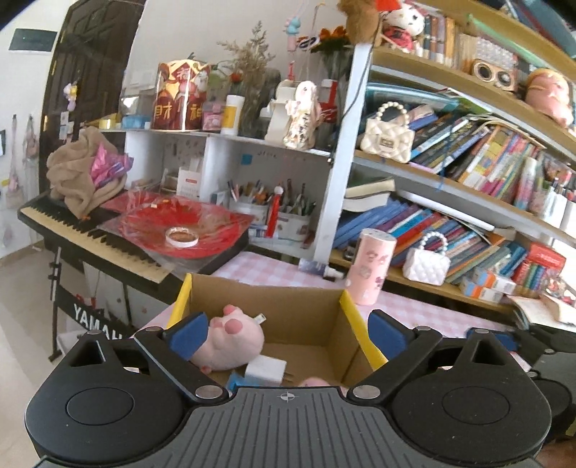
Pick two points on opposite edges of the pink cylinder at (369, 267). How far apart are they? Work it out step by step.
Physical size ≈ 8.4 cm
Endpoints: (352, 262), (387, 273)
Size in the image = √((387 − 352)² + (273 − 262)²) = 37 px
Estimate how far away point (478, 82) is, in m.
0.47
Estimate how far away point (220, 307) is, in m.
0.39
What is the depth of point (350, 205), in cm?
69.6
